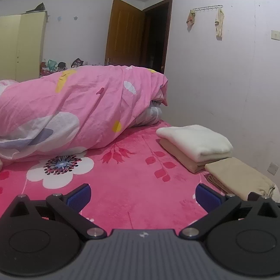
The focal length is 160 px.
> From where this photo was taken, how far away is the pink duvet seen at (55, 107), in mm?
Approximately 496 millimetres.
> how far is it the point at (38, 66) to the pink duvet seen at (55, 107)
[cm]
Around 174.8 centimetres, point to point.
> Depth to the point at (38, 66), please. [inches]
Depth: 63.9 inches.
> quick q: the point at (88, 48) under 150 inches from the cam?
yep
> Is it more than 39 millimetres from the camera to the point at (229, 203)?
yep
